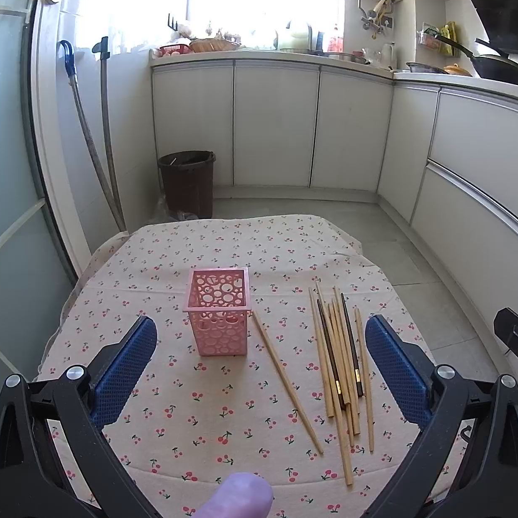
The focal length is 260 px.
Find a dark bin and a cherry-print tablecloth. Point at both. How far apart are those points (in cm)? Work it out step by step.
Dark bin: at (188, 183), depth ~ 101.2 cm
Cherry-print tablecloth: at (221, 246), depth ~ 54.2 cm
Offset in the image plane ~ 33.8 cm
Depth offset = 101.2 - 54.2 = 47.0 cm
Distance = sqrt(offset in the image plane**2 + depth offset**2) = sqrt(33.8**2 + 47.0**2) = 57.9 cm
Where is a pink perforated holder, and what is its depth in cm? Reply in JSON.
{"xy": [219, 311], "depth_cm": 27.8}
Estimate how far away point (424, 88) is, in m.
0.78
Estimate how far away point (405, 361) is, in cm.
7.3
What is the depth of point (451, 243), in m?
0.77
